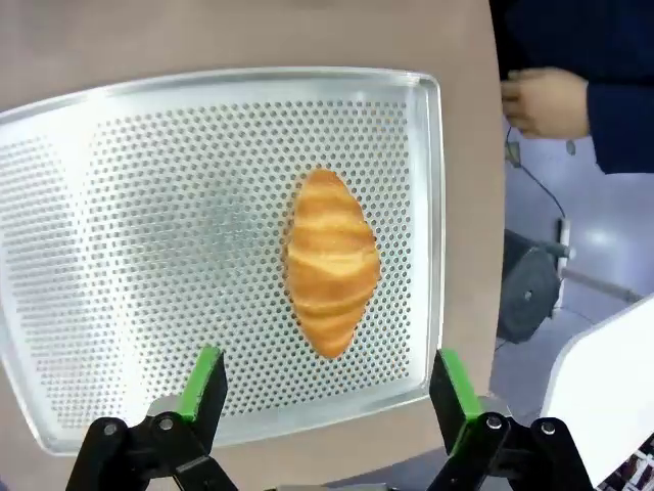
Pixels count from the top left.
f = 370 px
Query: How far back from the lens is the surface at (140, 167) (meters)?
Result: roughly 0.242 meters
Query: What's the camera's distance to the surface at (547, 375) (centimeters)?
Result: roughly 178.2 centimeters
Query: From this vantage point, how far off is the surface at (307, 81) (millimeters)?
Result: roughly 264 millimeters
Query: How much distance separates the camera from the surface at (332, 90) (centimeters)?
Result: roughly 27.1 centimeters
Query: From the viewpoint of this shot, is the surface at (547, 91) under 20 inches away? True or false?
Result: true
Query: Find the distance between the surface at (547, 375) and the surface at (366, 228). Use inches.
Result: roughly 82.1 inches
